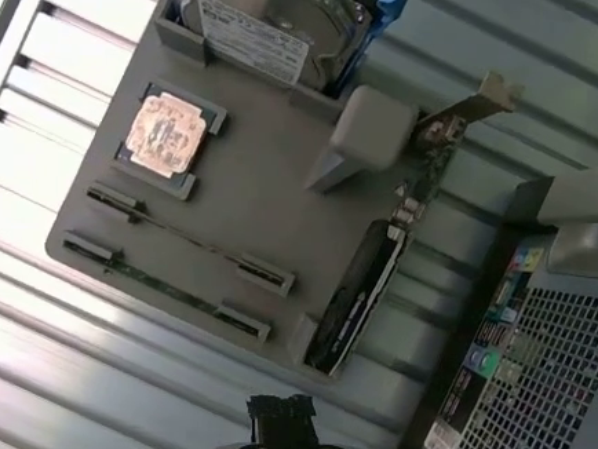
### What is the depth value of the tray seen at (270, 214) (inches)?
Roughly 14.2 inches

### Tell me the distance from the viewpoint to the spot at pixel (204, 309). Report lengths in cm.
Roughly 34.0 centimetres

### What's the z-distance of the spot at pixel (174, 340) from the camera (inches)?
Roughly 14.2 inches

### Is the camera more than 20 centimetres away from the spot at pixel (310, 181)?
Yes

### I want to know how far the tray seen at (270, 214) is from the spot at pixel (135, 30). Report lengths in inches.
Roughly 6.1 inches

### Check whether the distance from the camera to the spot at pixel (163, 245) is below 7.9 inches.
No

